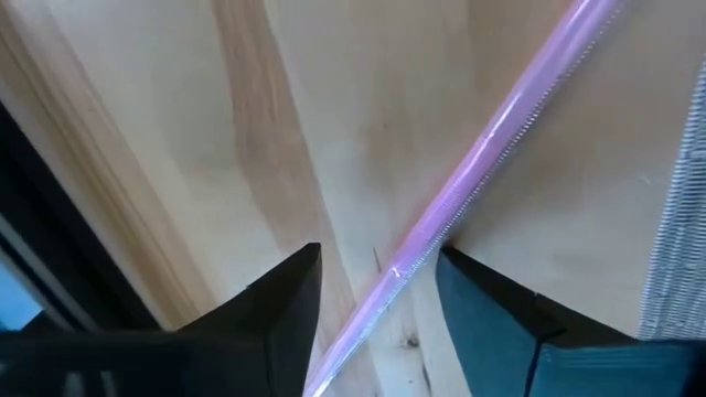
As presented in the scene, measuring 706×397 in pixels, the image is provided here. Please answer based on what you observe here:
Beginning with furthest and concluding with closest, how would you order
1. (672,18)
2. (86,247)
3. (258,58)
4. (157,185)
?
1. (86,247)
2. (157,185)
3. (258,58)
4. (672,18)

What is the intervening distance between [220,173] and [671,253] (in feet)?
0.410

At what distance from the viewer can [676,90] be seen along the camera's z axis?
73 millimetres

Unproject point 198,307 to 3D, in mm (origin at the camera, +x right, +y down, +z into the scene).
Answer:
(-64, 42, 144)

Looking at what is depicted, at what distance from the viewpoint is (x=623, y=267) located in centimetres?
9.4

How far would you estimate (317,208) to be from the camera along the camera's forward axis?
0.107 metres

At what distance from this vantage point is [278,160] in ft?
0.337

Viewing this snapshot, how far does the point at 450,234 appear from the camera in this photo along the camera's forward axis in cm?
10.2

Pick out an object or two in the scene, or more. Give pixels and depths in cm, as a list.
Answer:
- pink utensil handle (485, 165): 9.0 cm

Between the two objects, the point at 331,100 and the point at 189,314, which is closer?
the point at 331,100

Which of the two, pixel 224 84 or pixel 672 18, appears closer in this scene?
pixel 672 18

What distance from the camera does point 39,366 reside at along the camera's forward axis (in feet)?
0.114

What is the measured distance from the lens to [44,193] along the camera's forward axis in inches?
5.05

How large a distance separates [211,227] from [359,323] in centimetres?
6.1

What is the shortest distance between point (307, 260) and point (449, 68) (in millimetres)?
57

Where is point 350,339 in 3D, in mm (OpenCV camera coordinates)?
(-2, 51, 132)

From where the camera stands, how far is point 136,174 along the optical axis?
11.8 cm

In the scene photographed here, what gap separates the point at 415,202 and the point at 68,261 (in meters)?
0.134
